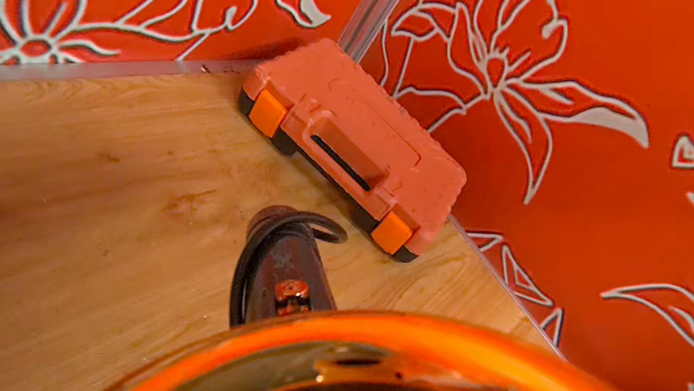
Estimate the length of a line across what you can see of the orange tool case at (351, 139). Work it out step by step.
Physical size: about 26.3 cm
Opposite edges: (269, 60), (442, 226)
Size in pixels = sqrt((442 - 269)^2 + (226 - 60)^2) = 240 px
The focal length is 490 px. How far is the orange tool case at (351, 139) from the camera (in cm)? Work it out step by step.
Depth = focal length * physical size / size in pixels = 490 * 26.3 / 240 = 53.7 cm
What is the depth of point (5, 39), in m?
0.420
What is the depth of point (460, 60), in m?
0.718
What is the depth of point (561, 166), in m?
0.679
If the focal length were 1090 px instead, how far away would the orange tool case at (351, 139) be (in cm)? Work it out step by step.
Depth = focal length * physical size / size in pixels = 1090 * 26.3 / 240 = 119.4 cm
